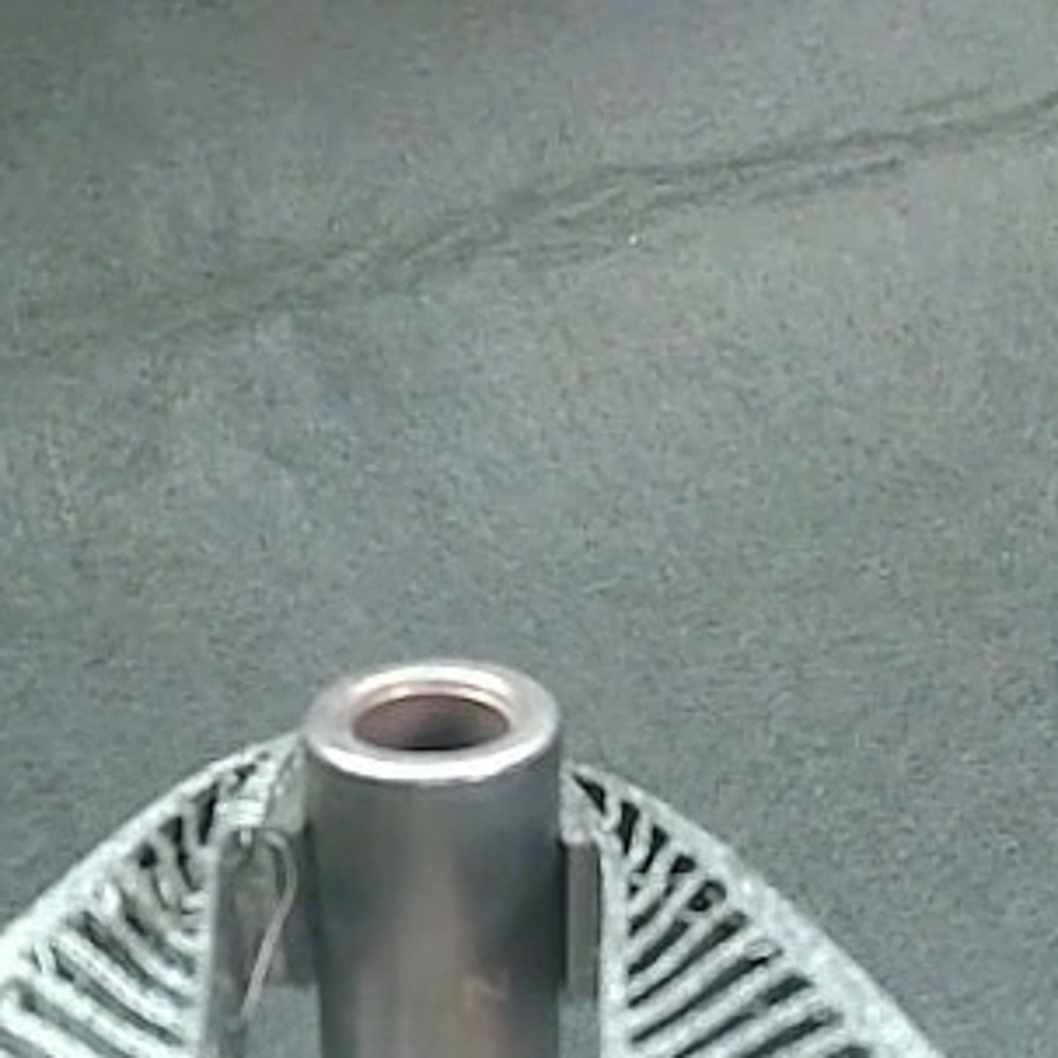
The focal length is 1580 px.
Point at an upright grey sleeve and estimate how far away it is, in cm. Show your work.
Location: (438, 920)
Edge pixels: (288, 927), (563, 927)
Size in the image = 563 - 288 = 275 px
Actual size: about 2.1 cm
Distance = focal length * actual size / size in the image = 1580 * 2.1 / 275 = 12.1 cm
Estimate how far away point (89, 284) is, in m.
0.301
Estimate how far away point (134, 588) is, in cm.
27.1
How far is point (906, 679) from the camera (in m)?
0.283
